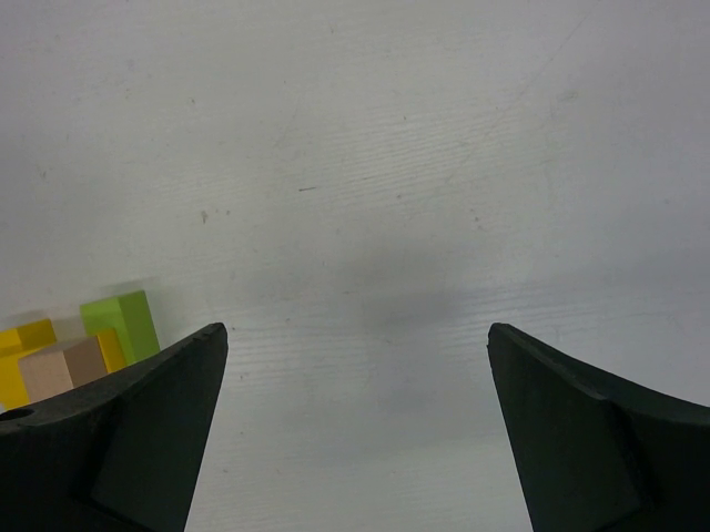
From the camera's perspective, if the gripper moves sideways to knock the yellow block at (109, 344) aside, is the gripper side farthest from the yellow block at (109, 344) its right or left? right
Moving the plain brown cube at (62, 366) which way, right or left, would make it more off-centre in the picture? left
In a top-bottom mirrored copy of this photo, which side shows the green block at (124, 313), right or left? left
If the photo were rotated 180 degrees, which side would the plain brown cube at (62, 366) end up on, right or left? right
